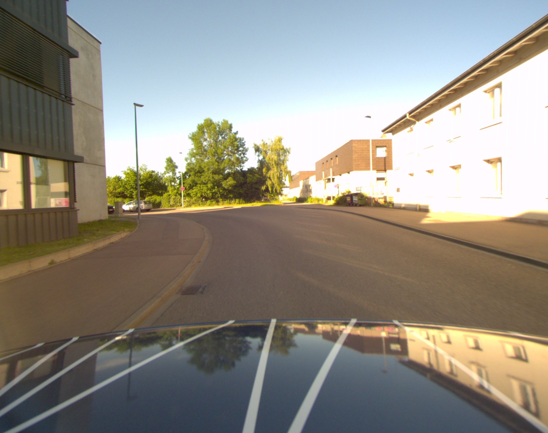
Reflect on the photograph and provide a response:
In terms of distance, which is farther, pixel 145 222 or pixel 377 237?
pixel 145 222

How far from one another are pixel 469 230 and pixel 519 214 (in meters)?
1.96

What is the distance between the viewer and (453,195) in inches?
493

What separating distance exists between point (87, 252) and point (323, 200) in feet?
122

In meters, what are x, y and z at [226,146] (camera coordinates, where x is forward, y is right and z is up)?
(35.28, -7.17, 10.54)

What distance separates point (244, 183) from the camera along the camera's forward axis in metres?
42.7

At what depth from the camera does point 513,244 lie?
6.55 metres

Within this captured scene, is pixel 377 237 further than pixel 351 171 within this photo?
No

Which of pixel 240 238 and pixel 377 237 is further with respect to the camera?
pixel 240 238

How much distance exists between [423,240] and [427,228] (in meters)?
2.26

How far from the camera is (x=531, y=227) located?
8.33 metres

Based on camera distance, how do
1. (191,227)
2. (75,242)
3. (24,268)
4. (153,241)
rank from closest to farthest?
1. (24,268)
2. (75,242)
3. (153,241)
4. (191,227)

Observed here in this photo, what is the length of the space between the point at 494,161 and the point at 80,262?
1496 cm

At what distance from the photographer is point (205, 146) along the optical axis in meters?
35.3

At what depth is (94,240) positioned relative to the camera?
7881 mm

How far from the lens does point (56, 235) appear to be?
7.37 m

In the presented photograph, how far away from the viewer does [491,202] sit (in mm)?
9939

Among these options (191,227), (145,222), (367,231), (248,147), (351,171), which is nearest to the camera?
(367,231)

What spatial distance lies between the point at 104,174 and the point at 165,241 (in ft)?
30.9

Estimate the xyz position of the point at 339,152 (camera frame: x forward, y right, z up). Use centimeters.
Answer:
(3125, 878, 867)

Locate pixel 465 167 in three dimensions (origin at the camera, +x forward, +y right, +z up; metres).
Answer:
(11.23, 9.25, 2.37)

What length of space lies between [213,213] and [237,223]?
30.4ft

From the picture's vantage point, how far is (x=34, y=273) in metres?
5.15
